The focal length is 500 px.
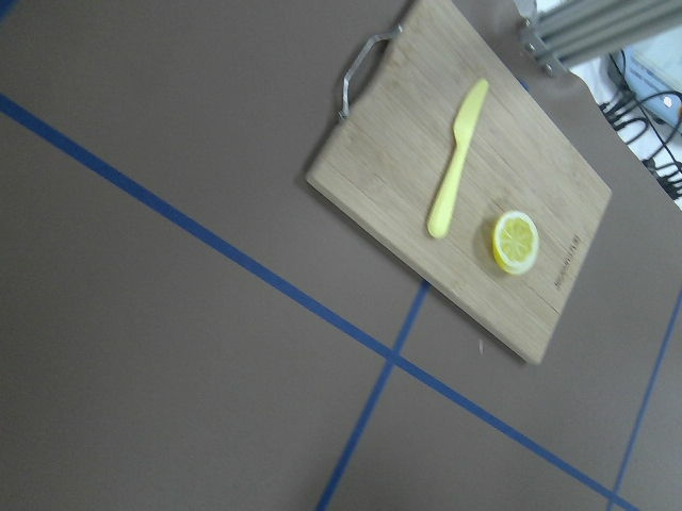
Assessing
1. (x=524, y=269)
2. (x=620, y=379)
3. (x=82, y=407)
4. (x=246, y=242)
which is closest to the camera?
(x=82, y=407)

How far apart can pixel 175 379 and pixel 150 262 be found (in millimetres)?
92

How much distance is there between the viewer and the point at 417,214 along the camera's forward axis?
1.548 feet

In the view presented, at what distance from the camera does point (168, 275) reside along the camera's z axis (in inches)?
15.00

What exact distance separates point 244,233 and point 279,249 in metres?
0.03

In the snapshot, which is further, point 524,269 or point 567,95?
point 567,95

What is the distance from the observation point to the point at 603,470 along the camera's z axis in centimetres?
62.2

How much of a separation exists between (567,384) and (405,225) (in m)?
0.30

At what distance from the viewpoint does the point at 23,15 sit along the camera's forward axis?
0.34 m

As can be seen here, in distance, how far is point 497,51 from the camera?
1.757 ft

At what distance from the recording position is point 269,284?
41.8 centimetres

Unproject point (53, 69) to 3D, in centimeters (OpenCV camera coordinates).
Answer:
(-20.1, -13.2, 34.5)

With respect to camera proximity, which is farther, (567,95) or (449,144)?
(567,95)

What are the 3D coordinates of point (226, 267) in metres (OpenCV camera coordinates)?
(-0.093, 0.008, 0.401)

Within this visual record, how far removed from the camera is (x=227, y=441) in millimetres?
401

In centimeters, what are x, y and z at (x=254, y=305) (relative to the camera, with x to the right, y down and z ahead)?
(-7.3, 3.9, 41.2)

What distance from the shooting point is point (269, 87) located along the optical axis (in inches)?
16.48

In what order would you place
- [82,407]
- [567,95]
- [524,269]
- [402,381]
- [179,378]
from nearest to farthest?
[82,407], [179,378], [402,381], [524,269], [567,95]

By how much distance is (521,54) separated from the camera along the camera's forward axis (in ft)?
1.82

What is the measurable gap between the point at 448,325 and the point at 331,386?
0.14 metres

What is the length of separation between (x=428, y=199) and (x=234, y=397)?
0.828ft

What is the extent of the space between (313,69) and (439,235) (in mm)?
192

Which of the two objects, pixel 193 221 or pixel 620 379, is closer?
pixel 193 221
